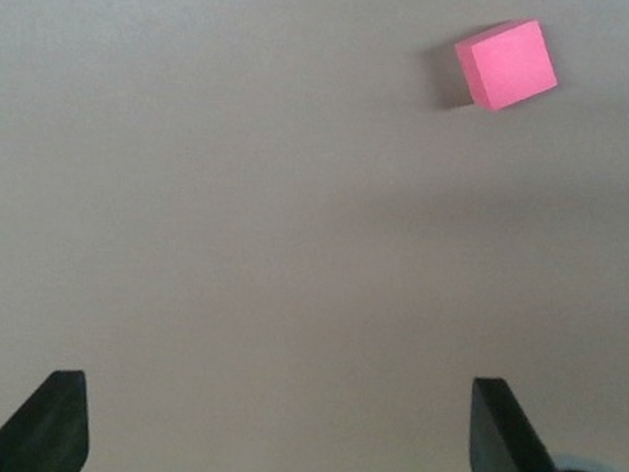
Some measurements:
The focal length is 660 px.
The z-distance from the camera to the pink cube is 0.545 m.
Side to side, the width of the pink cube is about 0.070 m.
